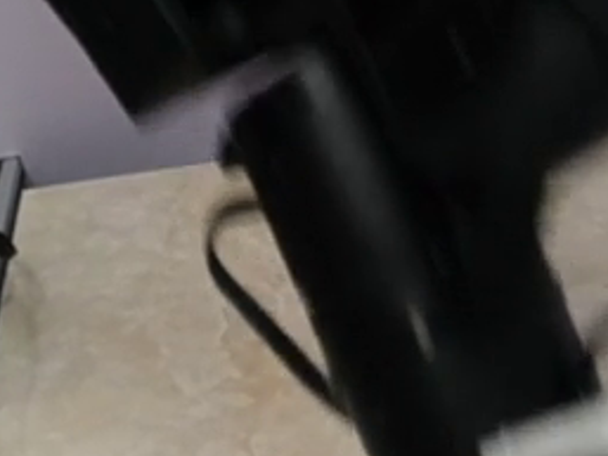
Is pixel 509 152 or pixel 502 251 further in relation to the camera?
pixel 502 251

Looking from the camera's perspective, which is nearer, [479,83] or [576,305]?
[479,83]

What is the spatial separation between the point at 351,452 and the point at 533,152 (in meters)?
0.30

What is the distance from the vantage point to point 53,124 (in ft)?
2.59

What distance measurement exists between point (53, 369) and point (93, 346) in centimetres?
2.5

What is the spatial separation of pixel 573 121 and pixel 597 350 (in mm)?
353

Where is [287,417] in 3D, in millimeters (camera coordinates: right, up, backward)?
(-7, -84, -530)

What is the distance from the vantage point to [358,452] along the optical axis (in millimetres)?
505

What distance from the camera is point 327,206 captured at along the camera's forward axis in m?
0.26

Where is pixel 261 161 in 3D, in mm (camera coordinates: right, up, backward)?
(-10, 15, -272)

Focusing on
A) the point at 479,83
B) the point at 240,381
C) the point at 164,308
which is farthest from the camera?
the point at 164,308

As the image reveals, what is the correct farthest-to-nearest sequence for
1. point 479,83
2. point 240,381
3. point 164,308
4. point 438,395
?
point 164,308 > point 240,381 > point 438,395 > point 479,83

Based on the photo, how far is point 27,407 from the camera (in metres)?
0.56

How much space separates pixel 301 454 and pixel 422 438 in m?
0.26

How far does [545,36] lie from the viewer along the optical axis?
0.21 m

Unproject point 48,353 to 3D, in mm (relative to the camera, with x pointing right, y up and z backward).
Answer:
(-127, -62, -593)

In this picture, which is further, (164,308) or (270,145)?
(164,308)

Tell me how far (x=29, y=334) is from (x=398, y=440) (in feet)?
1.27

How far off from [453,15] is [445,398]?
0.08 m

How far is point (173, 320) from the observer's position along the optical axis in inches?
23.87

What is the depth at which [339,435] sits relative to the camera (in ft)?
1.69

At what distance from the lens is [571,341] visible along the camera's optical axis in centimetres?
25.9

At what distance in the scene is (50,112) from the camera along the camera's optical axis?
78.7 cm
